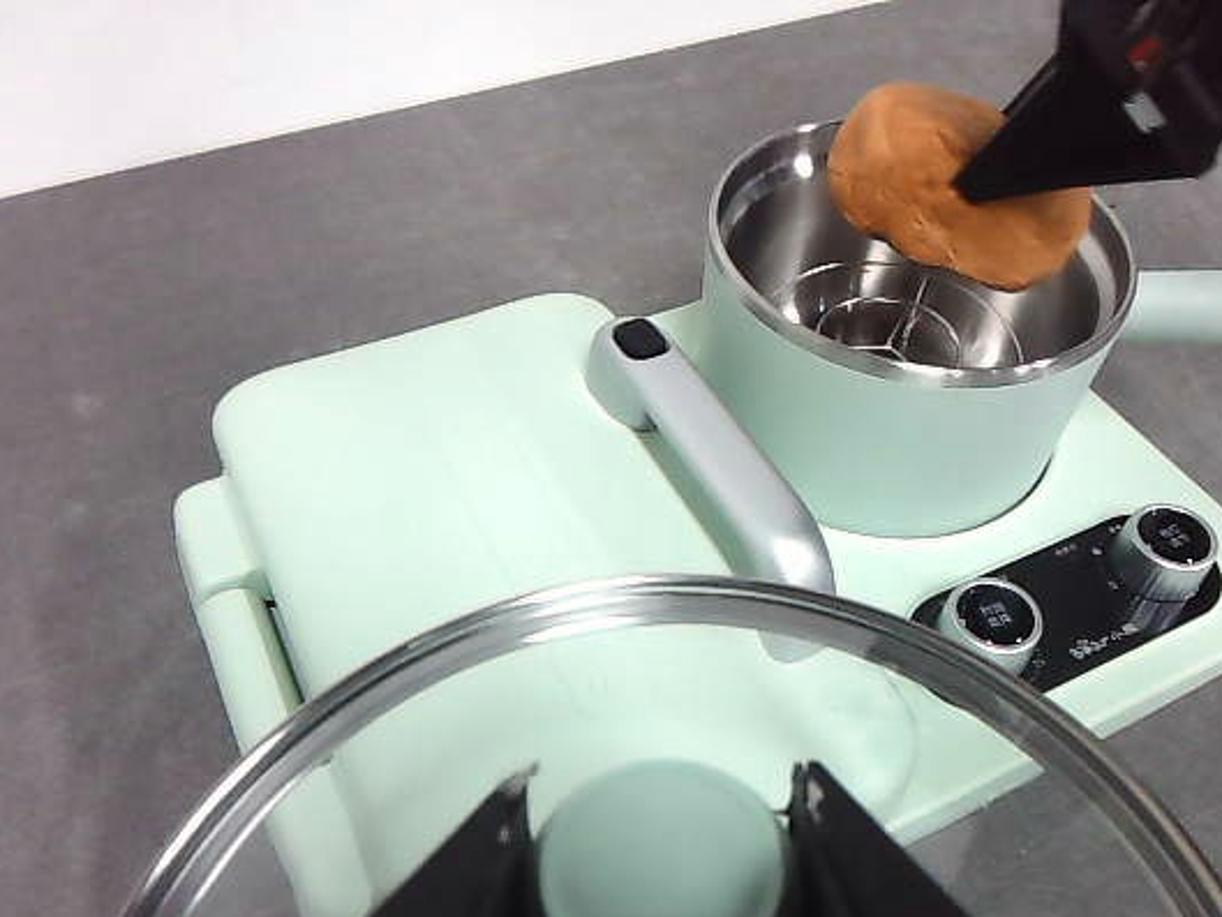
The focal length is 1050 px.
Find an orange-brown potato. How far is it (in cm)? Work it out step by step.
Position in the image: (908, 137)
Opposite edges: (846, 122), (1072, 248)
Span in the image = √((1072 - 846)² + (248 - 122)²) = 259 px
Physical span ≈ 9.1 cm
Depth = focal length × physical span / span in the image = 1050 × 9.1 / 259 = 36.9 cm
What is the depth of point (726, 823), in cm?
10.9
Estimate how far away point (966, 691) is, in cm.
18.0
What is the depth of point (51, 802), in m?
0.386
